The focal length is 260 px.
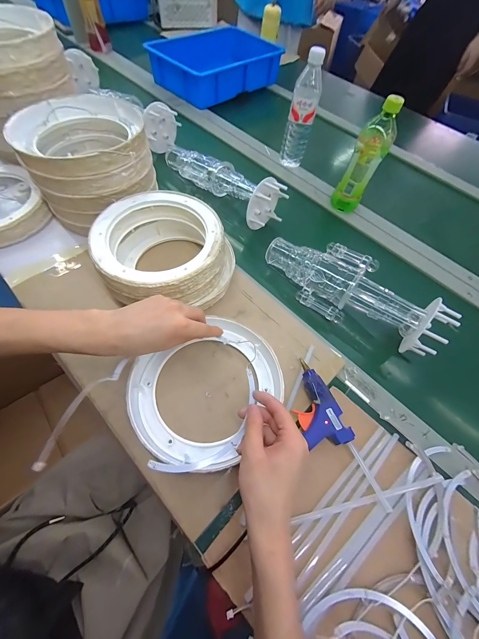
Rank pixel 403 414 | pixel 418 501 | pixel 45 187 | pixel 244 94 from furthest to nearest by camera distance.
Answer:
pixel 244 94 > pixel 45 187 > pixel 403 414 > pixel 418 501

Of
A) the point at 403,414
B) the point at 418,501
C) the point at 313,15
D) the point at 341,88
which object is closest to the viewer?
the point at 418,501

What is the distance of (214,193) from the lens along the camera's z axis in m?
0.596

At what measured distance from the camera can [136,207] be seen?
17.66 inches

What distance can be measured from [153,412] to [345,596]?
0.997ft

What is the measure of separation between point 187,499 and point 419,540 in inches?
11.36

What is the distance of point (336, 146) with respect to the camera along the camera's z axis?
90.7 cm

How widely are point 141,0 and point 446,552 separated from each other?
6.793 feet

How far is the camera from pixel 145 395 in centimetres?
37.4

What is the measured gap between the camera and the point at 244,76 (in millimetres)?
848

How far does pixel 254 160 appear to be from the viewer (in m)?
0.715

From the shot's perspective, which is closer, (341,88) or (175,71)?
(175,71)

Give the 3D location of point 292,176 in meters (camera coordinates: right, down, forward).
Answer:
(0.145, -0.387, 0.695)

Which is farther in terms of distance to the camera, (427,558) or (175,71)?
(175,71)

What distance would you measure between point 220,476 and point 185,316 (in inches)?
8.56

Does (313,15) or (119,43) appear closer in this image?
(119,43)

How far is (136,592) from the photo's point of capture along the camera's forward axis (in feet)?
1.075

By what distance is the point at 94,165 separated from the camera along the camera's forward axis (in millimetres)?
402

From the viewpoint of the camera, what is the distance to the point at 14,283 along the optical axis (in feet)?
1.543

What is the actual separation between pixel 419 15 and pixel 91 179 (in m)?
2.329

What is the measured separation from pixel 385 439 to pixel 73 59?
4.025ft

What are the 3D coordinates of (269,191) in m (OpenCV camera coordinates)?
(0.061, -0.260, 0.522)

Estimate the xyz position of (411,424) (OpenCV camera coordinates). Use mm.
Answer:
(263, 162, 393)
